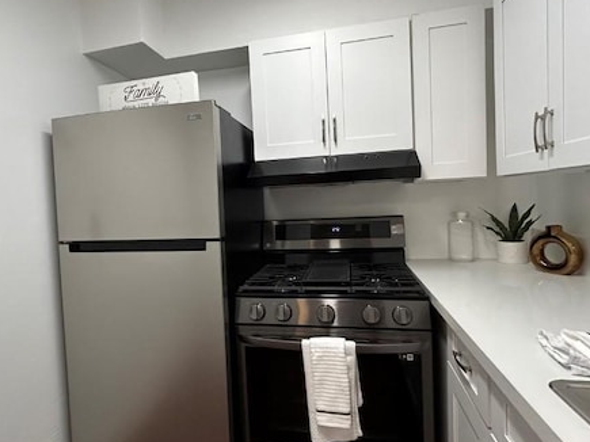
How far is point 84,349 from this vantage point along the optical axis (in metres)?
1.51

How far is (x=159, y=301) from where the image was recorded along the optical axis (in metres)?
1.43

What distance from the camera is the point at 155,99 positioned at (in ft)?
5.13

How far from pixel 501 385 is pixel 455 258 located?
1.27 m

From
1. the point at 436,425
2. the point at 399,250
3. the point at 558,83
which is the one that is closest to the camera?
the point at 558,83

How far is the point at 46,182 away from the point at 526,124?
2008mm

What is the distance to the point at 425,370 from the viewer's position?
4.43 ft

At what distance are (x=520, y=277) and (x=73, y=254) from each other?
6.40 ft

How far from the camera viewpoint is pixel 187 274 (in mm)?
1402

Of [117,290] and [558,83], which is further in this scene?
[117,290]

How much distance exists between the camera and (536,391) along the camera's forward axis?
696mm

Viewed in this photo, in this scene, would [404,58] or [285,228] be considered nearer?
[404,58]

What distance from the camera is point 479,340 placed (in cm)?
92

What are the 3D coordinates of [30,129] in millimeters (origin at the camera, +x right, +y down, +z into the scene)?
(-1181, -407, 1457)

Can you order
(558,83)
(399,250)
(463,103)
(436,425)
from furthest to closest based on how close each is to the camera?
(399,250) → (463,103) → (436,425) → (558,83)

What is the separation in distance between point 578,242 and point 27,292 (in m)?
2.37

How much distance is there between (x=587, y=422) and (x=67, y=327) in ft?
5.82

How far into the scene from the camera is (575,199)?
1.67 metres

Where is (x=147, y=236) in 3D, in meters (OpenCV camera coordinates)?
(-0.63, 0.07, 1.42)

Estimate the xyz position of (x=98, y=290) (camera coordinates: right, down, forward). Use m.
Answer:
(-0.88, 0.31, 1.48)

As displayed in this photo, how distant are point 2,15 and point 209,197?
3.75 feet

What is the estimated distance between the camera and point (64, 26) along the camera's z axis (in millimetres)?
1679

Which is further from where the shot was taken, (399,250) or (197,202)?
(399,250)
